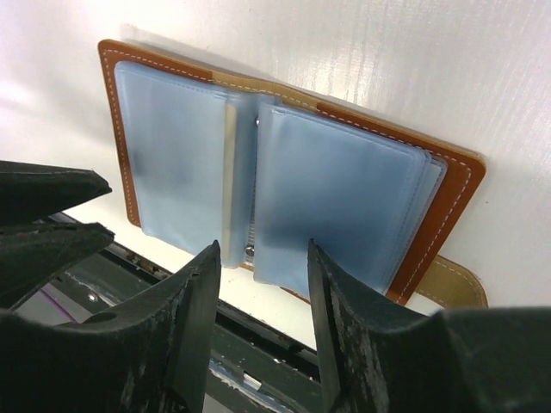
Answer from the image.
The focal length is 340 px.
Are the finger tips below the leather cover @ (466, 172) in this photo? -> Yes.
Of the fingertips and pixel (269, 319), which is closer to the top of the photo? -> The fingertips are nearer the top of the photo than pixel (269, 319).
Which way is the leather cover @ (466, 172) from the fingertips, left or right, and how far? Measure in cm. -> I'd say 6.5 cm right.
